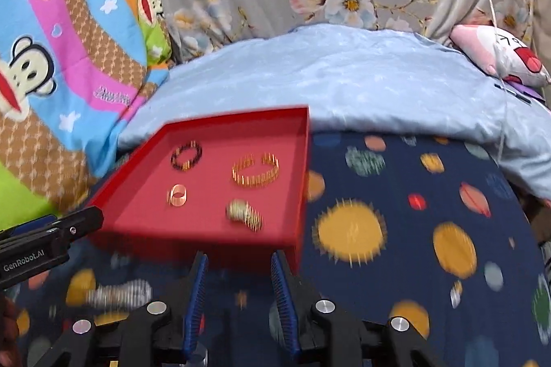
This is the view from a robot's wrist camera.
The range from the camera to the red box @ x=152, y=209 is 30.9 cm.
